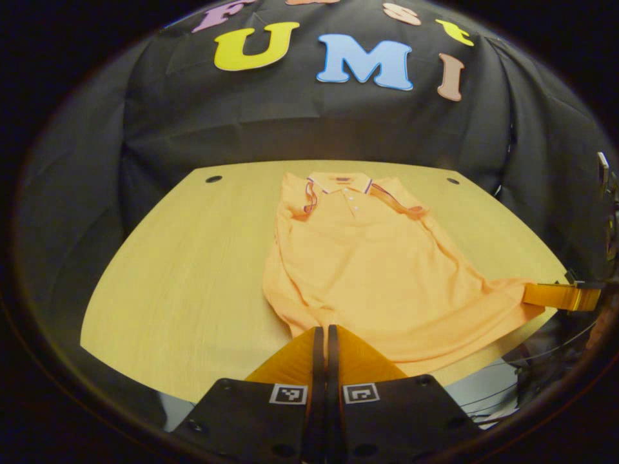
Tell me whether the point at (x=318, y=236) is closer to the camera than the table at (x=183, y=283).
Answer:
No.
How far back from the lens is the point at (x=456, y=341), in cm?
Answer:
18.1 cm.
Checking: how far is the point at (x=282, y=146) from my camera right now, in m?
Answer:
0.725 m.
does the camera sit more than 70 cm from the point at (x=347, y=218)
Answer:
No.
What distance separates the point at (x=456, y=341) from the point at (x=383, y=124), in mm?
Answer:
816 mm.
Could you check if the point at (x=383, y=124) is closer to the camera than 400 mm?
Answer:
No.
